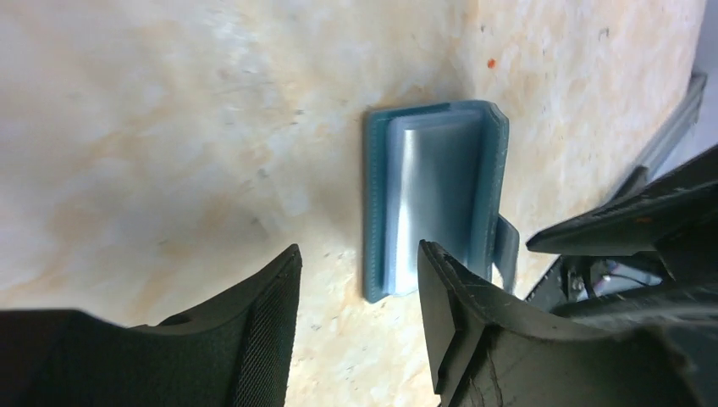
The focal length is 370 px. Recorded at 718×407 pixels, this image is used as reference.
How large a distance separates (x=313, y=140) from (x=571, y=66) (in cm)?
22.9

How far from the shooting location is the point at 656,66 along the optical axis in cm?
39.7

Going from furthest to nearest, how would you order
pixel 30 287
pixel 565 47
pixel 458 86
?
pixel 565 47, pixel 458 86, pixel 30 287

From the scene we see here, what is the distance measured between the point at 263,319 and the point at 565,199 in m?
0.34

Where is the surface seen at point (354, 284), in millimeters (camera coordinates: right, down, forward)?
(-6, 43, 197)

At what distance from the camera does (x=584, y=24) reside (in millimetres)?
269

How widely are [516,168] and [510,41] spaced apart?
0.09m

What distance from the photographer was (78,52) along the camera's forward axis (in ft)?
0.32

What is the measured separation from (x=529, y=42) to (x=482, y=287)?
19.5cm

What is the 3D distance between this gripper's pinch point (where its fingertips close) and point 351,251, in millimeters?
39

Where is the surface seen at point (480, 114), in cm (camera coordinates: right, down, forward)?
(5.8, -4.5, 18.4)

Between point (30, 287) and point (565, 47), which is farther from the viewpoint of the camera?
point (565, 47)

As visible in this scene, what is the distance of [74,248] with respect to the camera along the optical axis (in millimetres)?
111

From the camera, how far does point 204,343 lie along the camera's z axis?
5.1 centimetres

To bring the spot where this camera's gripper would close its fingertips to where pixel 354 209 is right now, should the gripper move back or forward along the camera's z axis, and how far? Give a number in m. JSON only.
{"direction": "forward", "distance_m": 0.031}

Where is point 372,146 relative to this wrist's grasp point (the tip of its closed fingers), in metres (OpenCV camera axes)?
(0.004, -0.045, 0.018)

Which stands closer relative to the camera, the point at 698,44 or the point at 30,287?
the point at 30,287

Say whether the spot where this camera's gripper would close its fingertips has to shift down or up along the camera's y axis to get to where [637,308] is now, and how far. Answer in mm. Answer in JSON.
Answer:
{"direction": "down", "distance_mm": 19}

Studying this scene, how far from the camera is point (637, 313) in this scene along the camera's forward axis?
0.13 metres

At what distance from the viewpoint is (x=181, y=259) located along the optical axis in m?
0.13

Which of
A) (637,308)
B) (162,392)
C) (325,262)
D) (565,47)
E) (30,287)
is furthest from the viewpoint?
(565,47)

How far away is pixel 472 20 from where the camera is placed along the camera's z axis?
192 mm

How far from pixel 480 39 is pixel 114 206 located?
0.624ft

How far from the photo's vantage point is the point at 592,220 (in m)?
0.15

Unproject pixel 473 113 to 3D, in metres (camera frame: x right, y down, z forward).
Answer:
(0.054, -0.045, 0.182)

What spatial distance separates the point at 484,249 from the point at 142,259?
0.16 m
